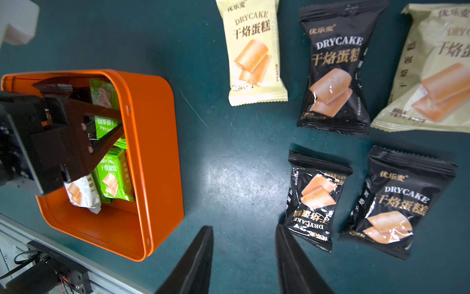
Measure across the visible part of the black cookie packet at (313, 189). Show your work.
Physical size: about 7.6 cm
Edges: (301, 237), (321, 159)
Apparent size = sqrt((321 - 301)^2 + (237 - 159)^2) = 81 px
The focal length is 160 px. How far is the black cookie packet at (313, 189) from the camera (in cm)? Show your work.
Depth = focal length * physical size / apparent size = 160 * 7.6 / 81 = 15.0 cm
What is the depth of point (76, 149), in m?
0.13
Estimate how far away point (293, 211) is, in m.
0.16
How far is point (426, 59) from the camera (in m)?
0.10
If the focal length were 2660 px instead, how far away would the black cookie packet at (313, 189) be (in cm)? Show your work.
Depth = focal length * physical size / apparent size = 2660 * 7.6 / 81 = 249.6 cm
